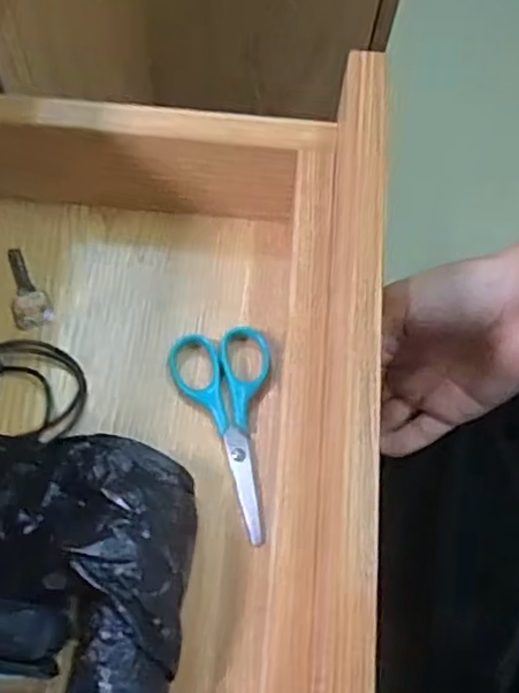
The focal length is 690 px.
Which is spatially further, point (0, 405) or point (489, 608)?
point (0, 405)

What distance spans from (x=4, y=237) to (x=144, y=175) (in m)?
0.088

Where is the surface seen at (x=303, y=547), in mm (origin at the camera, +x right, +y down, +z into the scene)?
(17, 78, 264)

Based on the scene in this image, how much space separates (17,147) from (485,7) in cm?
187.3

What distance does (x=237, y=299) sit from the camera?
38.6 cm

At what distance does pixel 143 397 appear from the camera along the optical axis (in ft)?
1.171

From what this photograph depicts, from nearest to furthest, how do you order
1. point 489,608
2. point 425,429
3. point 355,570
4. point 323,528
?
1. point 355,570
2. point 323,528
3. point 489,608
4. point 425,429

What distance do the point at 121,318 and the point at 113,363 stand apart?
0.027 meters

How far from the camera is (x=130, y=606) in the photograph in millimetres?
276

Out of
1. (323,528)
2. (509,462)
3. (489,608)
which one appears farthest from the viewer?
(509,462)

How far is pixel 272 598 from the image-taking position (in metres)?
0.265

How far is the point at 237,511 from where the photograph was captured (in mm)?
328

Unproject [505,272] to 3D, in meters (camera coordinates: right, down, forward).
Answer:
(0.114, -0.033, 0.331)

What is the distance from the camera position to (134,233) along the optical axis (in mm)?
405

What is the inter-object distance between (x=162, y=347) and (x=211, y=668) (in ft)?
0.534

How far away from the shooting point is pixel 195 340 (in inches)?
14.29

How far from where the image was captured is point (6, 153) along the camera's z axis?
1.234ft

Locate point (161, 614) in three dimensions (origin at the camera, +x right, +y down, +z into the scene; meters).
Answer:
(-0.041, 0.112, 0.278)

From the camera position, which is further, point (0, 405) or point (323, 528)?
point (0, 405)

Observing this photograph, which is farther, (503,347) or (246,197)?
(246,197)

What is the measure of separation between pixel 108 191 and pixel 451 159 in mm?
1989

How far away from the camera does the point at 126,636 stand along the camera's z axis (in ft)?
0.892

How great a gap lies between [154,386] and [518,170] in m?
2.172
